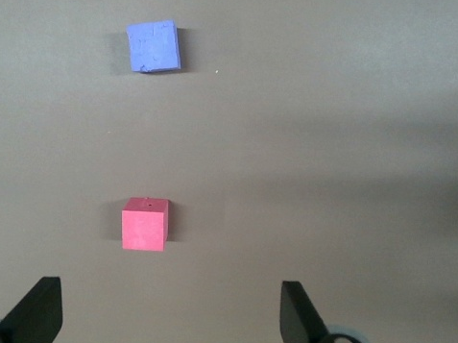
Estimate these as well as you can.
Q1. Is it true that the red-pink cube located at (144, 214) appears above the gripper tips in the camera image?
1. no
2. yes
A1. 2

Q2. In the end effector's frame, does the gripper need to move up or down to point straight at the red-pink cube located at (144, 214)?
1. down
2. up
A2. 1

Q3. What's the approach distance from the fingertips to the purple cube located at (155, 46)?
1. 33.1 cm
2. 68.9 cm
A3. 1

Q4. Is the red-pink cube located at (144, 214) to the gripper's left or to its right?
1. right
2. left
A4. 2

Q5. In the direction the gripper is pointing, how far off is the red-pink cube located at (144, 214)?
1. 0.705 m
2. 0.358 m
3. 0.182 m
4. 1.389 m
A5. 2

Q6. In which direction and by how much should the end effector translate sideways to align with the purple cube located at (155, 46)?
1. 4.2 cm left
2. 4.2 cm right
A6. 1

